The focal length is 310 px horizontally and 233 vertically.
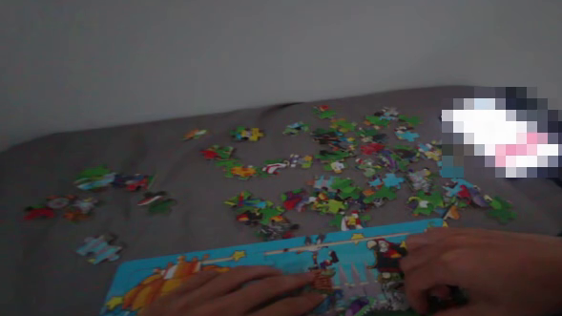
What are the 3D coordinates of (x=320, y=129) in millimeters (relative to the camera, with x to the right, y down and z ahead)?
(54, -51, 416)

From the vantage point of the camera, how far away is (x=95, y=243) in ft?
1.06

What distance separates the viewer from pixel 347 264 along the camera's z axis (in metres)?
0.26

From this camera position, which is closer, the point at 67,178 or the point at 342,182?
the point at 342,182

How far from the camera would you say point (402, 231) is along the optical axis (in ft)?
0.89

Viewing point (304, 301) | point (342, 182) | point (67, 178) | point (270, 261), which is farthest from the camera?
point (67, 178)

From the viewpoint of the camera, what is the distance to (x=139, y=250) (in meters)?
0.31

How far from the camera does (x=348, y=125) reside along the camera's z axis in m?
0.41

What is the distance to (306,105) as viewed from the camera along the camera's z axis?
0.46 m

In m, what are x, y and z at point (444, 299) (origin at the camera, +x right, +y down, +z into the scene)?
(0.128, 0.151, 0.216)

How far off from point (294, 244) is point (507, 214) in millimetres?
220

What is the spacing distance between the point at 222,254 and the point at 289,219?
7.2cm

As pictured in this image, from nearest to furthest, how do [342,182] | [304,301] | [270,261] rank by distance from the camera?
[304,301]
[270,261]
[342,182]

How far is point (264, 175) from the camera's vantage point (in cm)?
36.2

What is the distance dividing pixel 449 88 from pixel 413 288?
41.7 cm

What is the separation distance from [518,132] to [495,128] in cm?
3.4

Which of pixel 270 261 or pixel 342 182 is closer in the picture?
pixel 270 261

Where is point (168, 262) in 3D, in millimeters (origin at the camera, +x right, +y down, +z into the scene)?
(-95, 123, 293)

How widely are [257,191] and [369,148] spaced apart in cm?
15.2

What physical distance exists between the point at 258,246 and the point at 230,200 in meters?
0.07

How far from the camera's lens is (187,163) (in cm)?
38.9

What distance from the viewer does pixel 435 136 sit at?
372mm
